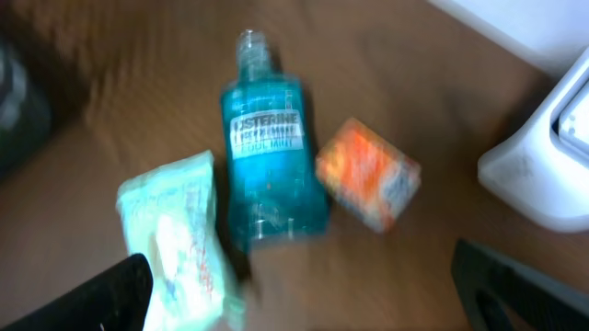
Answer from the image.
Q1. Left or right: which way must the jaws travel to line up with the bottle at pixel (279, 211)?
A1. Left

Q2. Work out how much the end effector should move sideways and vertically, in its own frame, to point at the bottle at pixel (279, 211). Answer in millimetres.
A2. Left 10 millimetres, then down 55 millimetres

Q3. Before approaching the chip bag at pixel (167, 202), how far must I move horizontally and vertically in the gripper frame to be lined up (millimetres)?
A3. Left 97 millimetres, then down 51 millimetres

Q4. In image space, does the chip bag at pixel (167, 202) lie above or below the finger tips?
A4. Above

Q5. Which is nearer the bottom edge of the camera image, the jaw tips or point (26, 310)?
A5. Point (26, 310)

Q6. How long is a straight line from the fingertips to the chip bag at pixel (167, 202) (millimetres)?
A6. 166 millimetres

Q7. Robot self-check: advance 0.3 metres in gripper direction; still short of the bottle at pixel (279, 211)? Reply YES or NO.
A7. NO

